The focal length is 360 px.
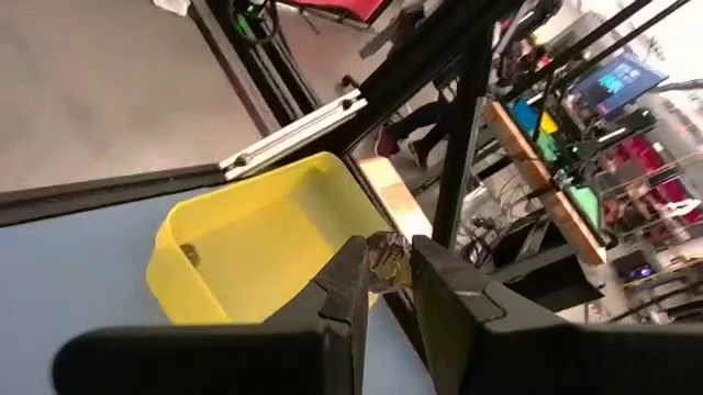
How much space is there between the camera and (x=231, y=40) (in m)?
0.439

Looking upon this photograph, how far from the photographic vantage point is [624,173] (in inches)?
169.13

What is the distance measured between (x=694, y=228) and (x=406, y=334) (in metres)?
4.854

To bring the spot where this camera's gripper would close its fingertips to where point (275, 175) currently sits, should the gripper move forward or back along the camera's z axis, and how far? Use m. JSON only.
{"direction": "forward", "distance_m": 0.171}

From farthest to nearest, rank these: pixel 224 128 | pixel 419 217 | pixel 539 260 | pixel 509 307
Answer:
pixel 539 260 → pixel 224 128 → pixel 419 217 → pixel 509 307

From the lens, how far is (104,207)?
0.243 metres

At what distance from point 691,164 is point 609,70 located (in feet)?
8.338

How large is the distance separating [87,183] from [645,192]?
17.208 ft

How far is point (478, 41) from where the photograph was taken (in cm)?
28.4

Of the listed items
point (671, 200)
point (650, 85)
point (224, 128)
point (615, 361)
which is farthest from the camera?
point (671, 200)

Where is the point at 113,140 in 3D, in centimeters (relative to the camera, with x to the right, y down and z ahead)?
(-64.5, -15.2, 98.0)

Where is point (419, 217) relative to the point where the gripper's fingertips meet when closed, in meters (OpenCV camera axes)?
(0.092, 0.013, 0.414)

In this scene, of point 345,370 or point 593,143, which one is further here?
point 593,143

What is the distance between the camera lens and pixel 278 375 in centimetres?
3.6

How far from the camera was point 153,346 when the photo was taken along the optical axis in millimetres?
35

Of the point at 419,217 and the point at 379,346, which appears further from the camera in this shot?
the point at 419,217

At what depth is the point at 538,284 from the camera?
216.1 centimetres

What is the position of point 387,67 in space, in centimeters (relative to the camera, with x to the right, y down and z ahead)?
(3.5, -11.7, 32.7)

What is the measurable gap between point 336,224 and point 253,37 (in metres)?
0.264

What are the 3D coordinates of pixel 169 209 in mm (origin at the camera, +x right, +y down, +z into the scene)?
(-137, 10, 275)

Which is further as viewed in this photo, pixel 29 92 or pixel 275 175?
pixel 29 92

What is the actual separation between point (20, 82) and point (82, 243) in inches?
39.19

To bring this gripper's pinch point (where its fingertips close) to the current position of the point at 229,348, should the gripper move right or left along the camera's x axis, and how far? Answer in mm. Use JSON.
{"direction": "left", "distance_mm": 22}

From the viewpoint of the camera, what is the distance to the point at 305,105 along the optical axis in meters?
0.460

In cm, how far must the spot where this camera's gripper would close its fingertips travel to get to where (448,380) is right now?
4.1

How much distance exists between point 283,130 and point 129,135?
0.893 meters

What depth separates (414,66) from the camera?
310 mm
